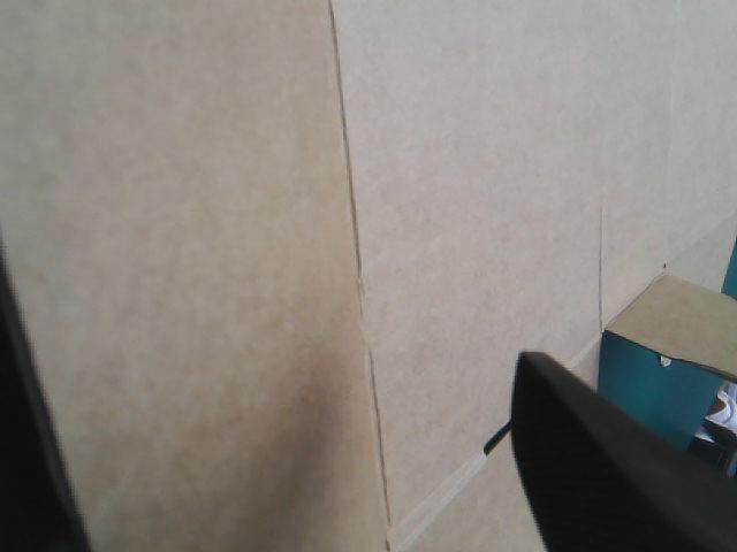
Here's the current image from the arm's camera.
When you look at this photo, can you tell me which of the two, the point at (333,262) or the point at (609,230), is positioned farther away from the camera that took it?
point at (609,230)
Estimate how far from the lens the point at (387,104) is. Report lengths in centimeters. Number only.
14.9
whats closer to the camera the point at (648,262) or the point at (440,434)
point at (440,434)
